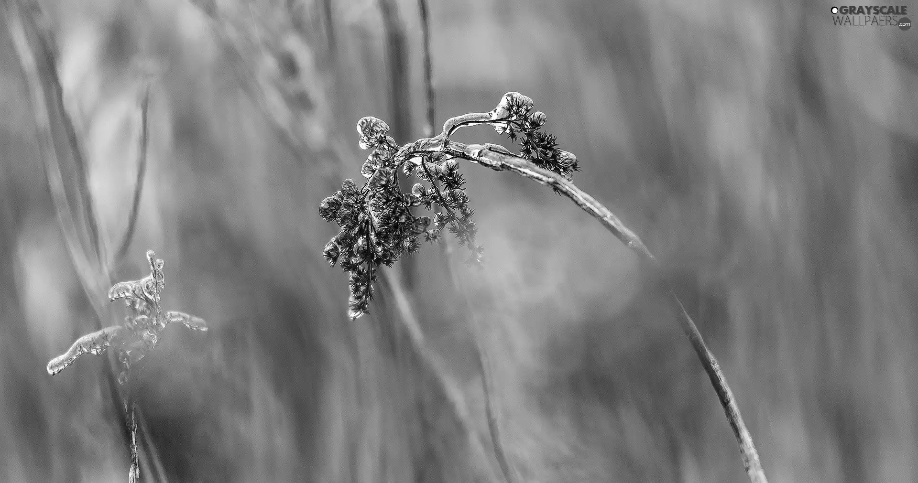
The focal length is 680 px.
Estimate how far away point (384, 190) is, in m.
0.171
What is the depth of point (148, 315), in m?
0.194
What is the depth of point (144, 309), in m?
0.193
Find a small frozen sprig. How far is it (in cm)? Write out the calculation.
Location: (391, 206)
Endpoints: (325, 256), (543, 118)
Apparent size = sqrt((543 - 325)^2 + (256 - 118)^2) = 258 px
Physical size ≈ 6.5 cm
Distance = focal length * physical size / apparent size = 680 * 6.5 / 258 = 17.1 cm
